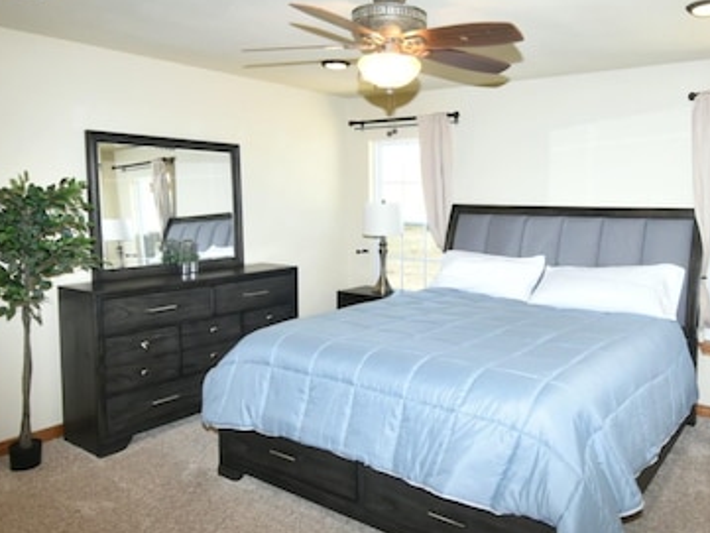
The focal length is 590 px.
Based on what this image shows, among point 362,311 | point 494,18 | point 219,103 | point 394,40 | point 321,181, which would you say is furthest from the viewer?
point 321,181

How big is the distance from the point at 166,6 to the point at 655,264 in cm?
333

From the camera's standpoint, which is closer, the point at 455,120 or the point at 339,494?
the point at 339,494

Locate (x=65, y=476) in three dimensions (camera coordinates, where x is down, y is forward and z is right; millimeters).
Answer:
(1134, 3546, -1535)

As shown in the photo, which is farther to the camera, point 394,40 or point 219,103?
point 219,103

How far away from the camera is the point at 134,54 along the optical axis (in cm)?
422

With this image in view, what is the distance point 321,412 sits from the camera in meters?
2.82

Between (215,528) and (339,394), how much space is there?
0.86 metres

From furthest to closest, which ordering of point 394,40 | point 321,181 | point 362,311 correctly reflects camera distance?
point 321,181 → point 362,311 → point 394,40

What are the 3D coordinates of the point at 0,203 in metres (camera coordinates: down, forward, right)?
(-0.35, 3.49, -1.87)

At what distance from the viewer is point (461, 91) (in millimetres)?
4901

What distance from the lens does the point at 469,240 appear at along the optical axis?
4.78 metres

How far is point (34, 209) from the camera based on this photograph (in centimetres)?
352

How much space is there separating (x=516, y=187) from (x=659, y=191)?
1.14 metres

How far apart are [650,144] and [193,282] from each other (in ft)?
10.9

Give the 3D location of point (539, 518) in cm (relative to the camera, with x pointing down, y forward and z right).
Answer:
(90, 208, 67)

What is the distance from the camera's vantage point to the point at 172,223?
4606 mm

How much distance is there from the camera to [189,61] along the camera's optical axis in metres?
4.38

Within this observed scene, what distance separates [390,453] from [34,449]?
7.37 ft

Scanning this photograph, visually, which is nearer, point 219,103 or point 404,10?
point 404,10

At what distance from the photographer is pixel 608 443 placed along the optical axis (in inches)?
87.3

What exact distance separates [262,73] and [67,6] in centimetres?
175

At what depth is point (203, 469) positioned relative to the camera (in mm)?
3540
